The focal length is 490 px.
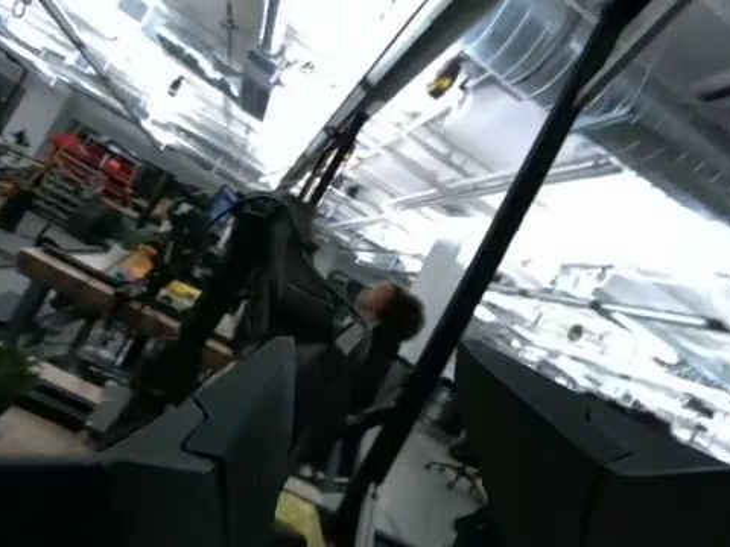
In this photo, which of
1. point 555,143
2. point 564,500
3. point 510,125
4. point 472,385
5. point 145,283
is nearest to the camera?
point 564,500

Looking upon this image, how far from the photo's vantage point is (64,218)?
4761 mm

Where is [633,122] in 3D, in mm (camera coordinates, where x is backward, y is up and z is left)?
(-2593, 776, -1374)

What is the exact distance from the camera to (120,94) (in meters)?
4.962

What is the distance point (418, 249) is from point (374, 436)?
461.5 centimetres

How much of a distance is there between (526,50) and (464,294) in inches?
80.45

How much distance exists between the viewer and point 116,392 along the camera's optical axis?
76.5 cm

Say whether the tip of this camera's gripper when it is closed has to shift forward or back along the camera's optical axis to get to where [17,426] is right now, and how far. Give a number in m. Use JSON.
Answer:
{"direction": "forward", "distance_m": 0.498}

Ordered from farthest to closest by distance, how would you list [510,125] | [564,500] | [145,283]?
1. [510,125]
2. [145,283]
3. [564,500]

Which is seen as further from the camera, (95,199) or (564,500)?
(95,199)

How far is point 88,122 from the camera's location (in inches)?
192.24

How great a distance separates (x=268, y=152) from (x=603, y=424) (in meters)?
5.447

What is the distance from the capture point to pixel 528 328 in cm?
502.0

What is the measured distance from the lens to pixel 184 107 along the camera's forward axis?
5.069m

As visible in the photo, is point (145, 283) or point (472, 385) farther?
point (145, 283)

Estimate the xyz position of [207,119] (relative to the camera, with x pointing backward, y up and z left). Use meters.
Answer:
(-5.118, 1.628, 1.663)

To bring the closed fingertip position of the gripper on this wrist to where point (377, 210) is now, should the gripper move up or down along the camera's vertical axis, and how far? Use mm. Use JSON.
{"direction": "up", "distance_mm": 704}

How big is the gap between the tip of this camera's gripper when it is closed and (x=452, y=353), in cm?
71.6

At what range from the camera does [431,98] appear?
12.224 feet

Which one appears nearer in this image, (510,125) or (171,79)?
(510,125)

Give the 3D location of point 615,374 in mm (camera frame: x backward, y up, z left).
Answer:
(-4830, -972, -2395)

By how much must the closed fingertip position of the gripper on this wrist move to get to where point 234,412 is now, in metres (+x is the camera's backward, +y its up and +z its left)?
(0.041, 0.000, 0.023)

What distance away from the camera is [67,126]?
479.9cm

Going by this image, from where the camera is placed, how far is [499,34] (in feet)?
7.809

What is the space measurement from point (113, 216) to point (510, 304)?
4.138 meters

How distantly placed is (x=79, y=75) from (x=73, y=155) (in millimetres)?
830

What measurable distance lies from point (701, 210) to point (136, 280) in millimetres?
2987
